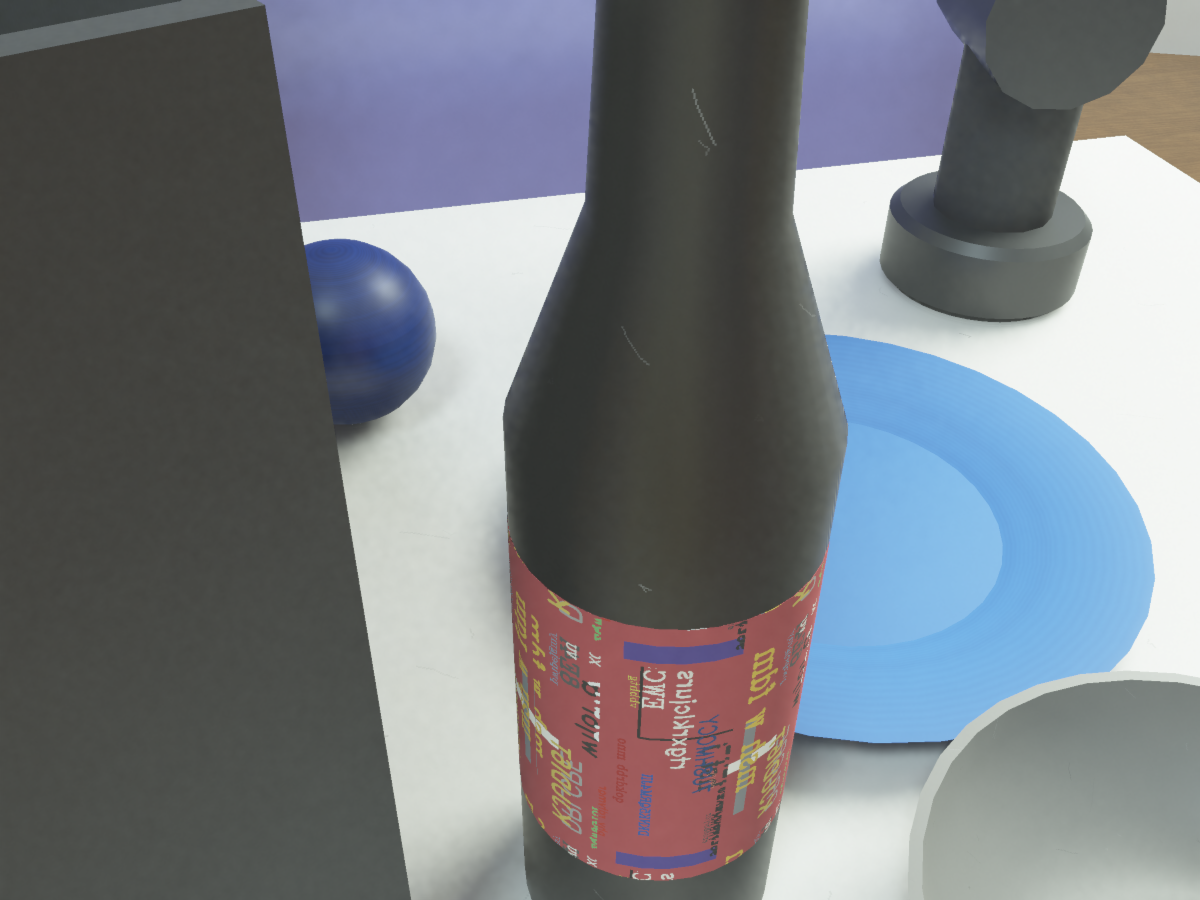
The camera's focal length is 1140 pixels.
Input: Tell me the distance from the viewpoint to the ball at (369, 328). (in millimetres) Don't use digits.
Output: three hundred eighty-three millimetres
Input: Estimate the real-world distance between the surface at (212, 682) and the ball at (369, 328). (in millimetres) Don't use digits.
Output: two hundred forty-one millimetres
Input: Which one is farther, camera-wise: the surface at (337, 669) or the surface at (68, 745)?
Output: the surface at (337, 669)
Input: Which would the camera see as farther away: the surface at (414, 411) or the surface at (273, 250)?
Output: the surface at (414, 411)
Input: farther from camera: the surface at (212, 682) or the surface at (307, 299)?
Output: the surface at (212, 682)
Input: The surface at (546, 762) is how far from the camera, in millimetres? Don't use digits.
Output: two hundred twenty-nine millimetres
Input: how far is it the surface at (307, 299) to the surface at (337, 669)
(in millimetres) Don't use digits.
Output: sixty-two millimetres
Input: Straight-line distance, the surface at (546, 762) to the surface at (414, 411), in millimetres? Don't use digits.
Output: two hundred twenty-five millimetres
